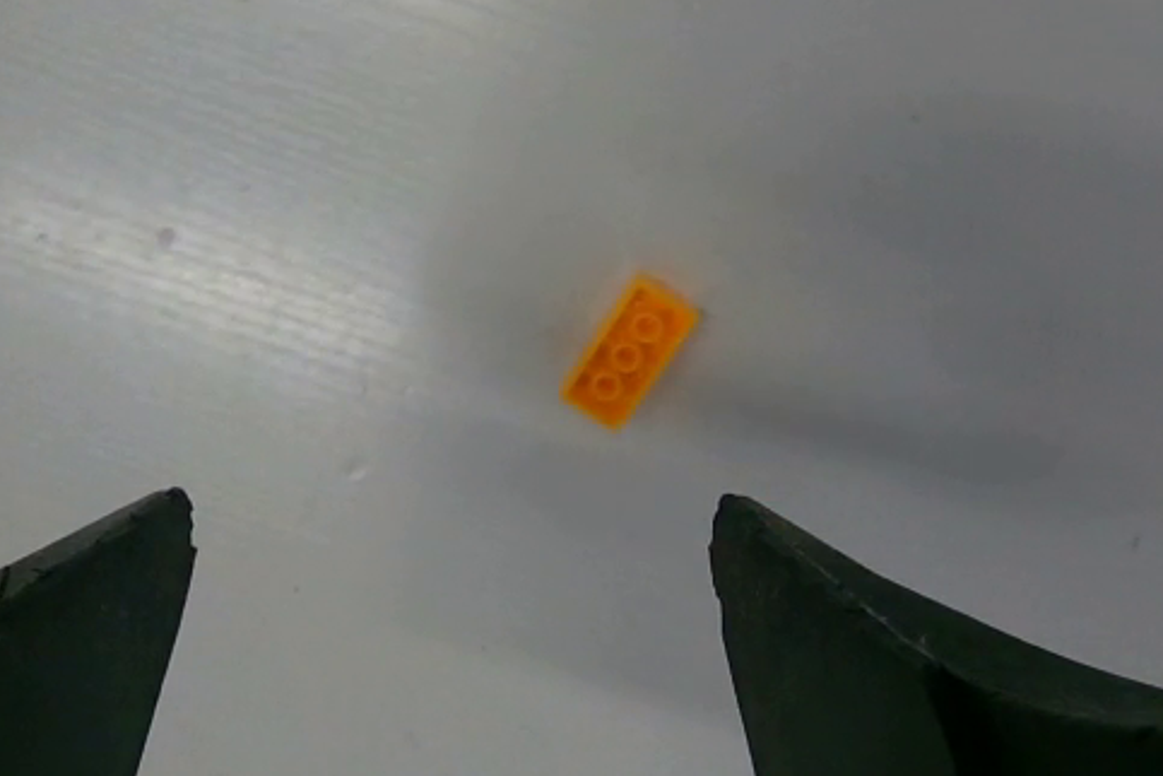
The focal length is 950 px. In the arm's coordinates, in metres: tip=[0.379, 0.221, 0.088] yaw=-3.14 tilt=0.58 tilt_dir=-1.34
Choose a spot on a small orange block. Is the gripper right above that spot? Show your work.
Small orange block: at (636, 343)
Going straight down, the gripper lands at: (510, 380)
Offset right in the picture ≈ 0.029 m
Offset up in the picture ≈ 0.012 m
Picture right, in the arm's axes = (cos(yaw), sin(yaw)) = (cos(-3.14), sin(-3.14)) = (-1.000, -0.002)
Picture up, in the arm's axes = (-sin(yaw), cos(yaw)) = (0.002, -1.000)
Move = offset right × picture right + offset up × picture up = 0.029 × (-1.000, -0.002) + 0.012 × (0.002, -1.000) = (-0.029, -0.012) m
Goal = tip + move = (0.379, 0.221) + (-0.029, -0.012) = (0.350, 0.209) m
Distance to move = √((-0.029)² + (-0.012)²) = 0.031 m
Lined up (within 0.02 m)? 0.031 ≥ 0.02, so no
